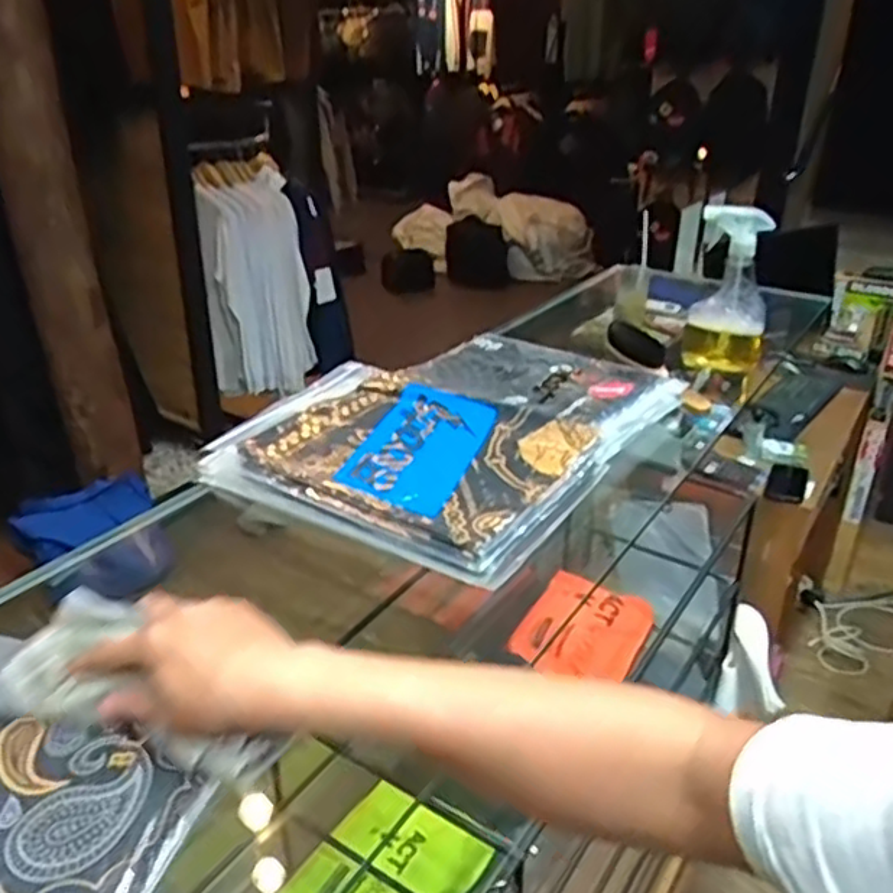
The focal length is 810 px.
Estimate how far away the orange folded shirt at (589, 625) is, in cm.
152.6
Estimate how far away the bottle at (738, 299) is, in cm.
108.5
